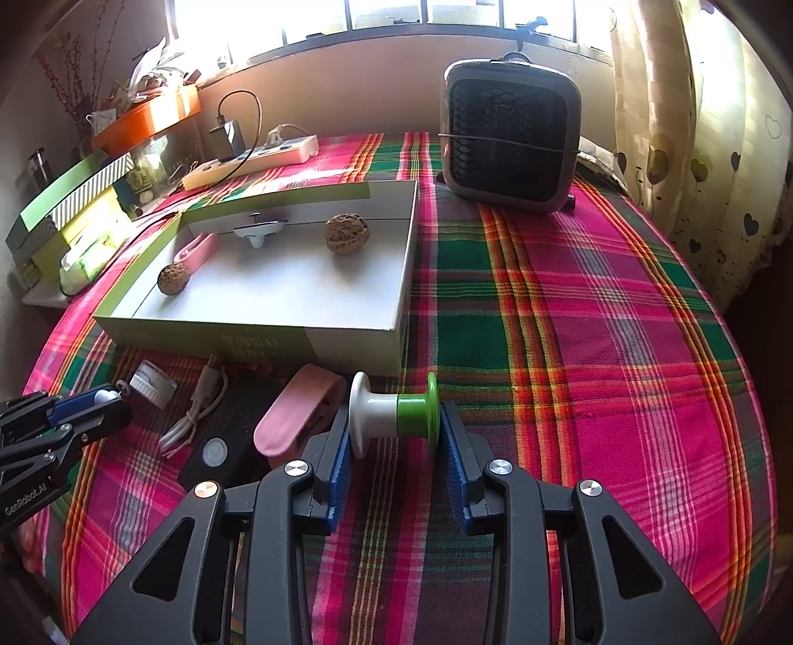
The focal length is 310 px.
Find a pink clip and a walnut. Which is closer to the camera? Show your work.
Pink clip: at (304, 411), depth ≈ 11.2 cm
Walnut: at (345, 233), depth ≈ 19.0 cm
Compare the depths: 11.2 < 19.0
Answer: pink clip
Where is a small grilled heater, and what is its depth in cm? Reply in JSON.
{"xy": [510, 117], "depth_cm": 17.5}
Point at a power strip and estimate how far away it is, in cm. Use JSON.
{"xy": [296, 151], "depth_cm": 36.6}
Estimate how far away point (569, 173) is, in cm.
18.8
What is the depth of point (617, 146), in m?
0.313
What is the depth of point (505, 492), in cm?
6.8
